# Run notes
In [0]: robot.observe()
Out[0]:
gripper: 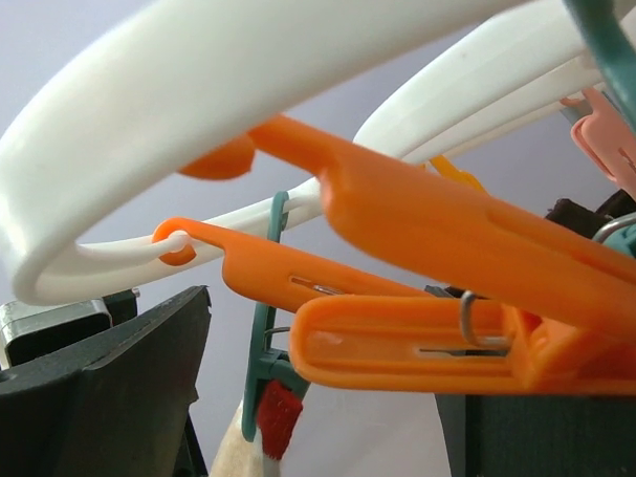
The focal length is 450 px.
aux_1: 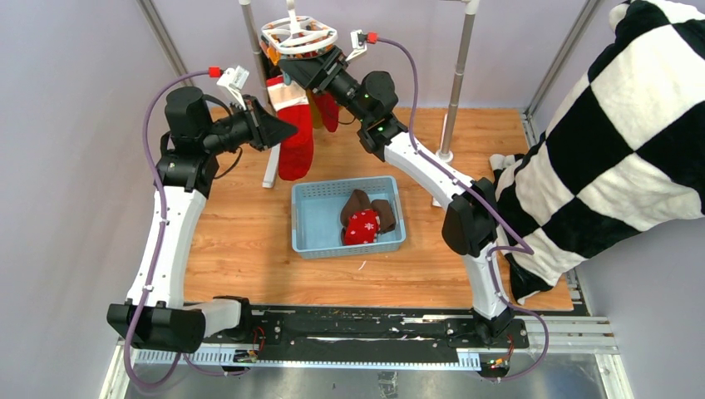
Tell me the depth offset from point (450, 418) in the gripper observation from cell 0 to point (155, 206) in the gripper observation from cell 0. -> 47.4 cm
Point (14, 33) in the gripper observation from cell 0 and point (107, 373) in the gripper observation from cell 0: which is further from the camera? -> point (14, 33) in the gripper observation from cell 0
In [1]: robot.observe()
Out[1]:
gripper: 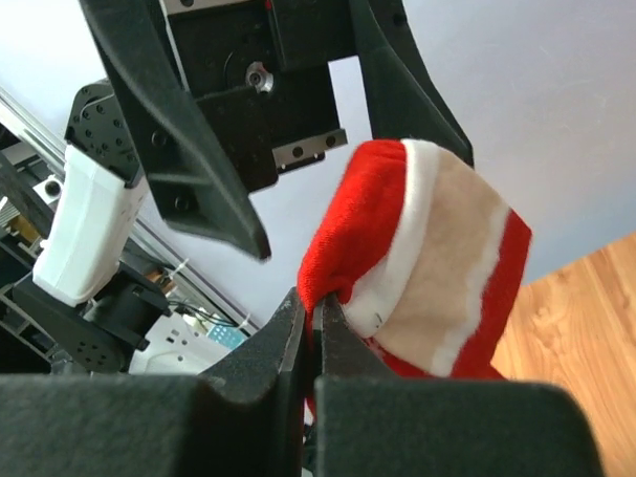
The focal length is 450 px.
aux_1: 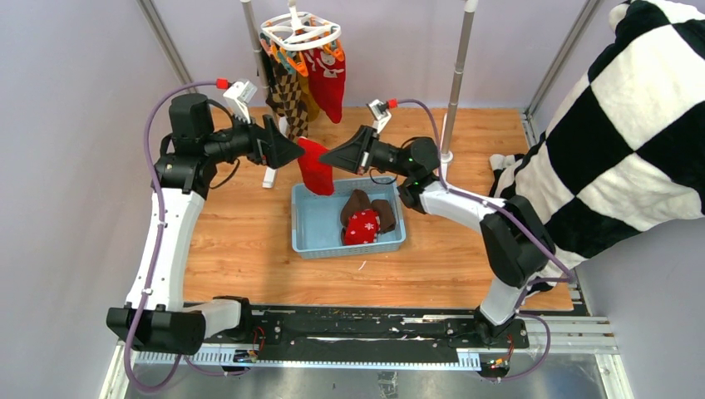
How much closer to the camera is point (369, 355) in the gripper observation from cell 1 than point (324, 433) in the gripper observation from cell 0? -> 54.9 cm
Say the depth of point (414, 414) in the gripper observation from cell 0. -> 63.0 cm
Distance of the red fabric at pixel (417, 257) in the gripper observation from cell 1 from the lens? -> 13.6 cm
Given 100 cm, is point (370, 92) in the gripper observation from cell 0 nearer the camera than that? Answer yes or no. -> yes
